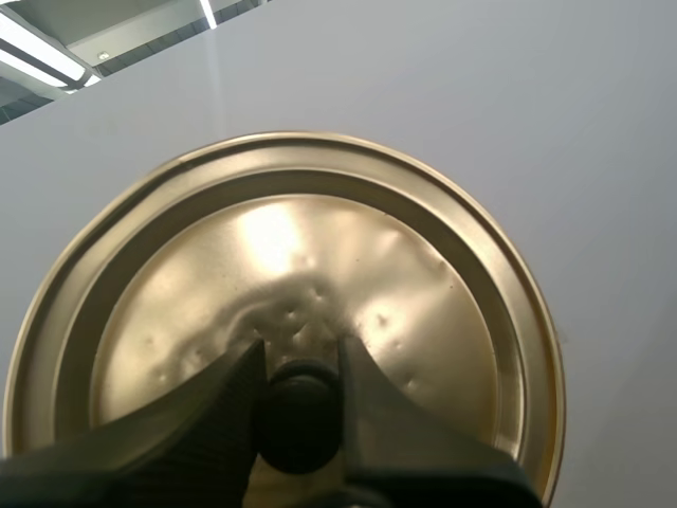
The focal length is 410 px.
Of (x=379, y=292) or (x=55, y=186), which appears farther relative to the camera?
(x=55, y=186)

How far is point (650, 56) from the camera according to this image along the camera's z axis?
37.5 cm

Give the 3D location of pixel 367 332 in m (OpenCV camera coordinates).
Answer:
(0.007, 0.027, 0.138)

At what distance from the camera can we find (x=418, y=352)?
0.14m

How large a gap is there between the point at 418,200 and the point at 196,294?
3.18 inches

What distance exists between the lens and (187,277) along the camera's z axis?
138 millimetres

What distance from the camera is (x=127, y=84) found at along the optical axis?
381mm

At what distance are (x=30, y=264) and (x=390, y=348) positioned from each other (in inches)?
14.27

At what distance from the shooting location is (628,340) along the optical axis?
420 mm

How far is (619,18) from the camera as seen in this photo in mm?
366

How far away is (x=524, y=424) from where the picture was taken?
0.13 m

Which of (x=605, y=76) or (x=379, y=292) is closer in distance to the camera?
(x=379, y=292)

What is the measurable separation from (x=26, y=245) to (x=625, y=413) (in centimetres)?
60.8

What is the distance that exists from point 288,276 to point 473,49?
12.53 inches

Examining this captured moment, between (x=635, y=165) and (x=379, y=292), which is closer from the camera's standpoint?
(x=379, y=292)

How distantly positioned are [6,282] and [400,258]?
37.1 centimetres

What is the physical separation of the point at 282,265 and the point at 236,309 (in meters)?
0.02

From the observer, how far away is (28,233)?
1.151 ft

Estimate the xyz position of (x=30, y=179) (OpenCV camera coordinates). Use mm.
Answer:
(-287, -65, 369)

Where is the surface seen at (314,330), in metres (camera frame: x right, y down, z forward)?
(-0.010, 0.026, 0.137)

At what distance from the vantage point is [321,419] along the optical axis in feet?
0.36
